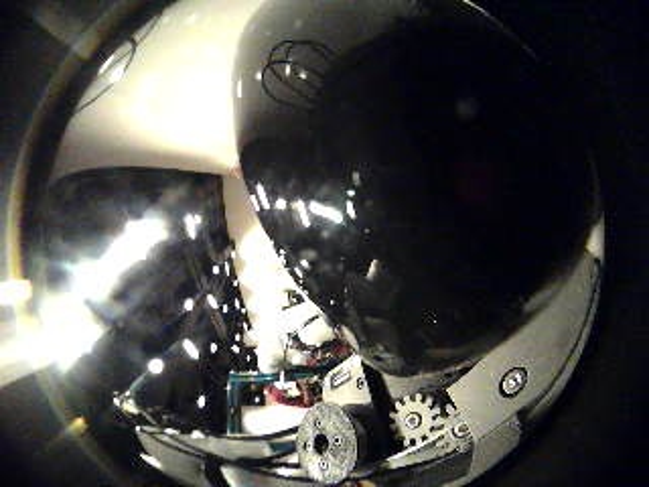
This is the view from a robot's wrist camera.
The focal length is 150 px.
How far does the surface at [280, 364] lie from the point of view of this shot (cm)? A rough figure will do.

42 centimetres, roughly.

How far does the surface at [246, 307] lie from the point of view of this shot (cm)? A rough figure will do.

599 centimetres, roughly.

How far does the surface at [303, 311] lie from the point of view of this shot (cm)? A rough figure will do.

50 centimetres, roughly.

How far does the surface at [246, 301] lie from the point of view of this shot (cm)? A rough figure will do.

592 centimetres, roughly.

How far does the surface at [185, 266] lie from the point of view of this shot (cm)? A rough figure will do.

293 centimetres, roughly.

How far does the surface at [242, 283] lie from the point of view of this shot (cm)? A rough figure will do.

571 centimetres, roughly.

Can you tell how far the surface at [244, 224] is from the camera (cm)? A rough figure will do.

The surface at [244, 224] sits about 520 centimetres away.

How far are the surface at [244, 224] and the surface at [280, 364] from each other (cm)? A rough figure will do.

The distance is about 559 centimetres.

